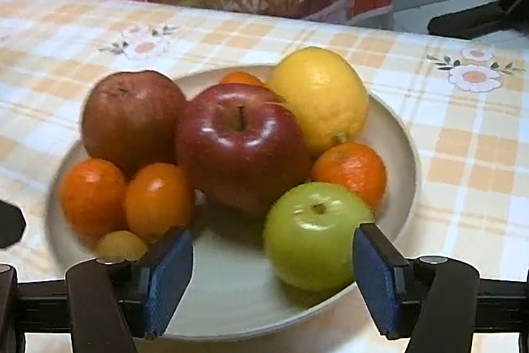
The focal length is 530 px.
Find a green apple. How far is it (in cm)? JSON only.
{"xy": [310, 225], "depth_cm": 20.9}
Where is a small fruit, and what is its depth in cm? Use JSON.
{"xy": [157, 197], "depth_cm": 24.4}
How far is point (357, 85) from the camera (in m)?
0.274
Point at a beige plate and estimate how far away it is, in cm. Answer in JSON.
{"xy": [232, 299], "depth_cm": 22.9}
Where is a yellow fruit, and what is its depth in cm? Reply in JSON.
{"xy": [322, 89], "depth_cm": 26.9}
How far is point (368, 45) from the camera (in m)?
0.406
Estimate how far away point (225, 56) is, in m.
0.414
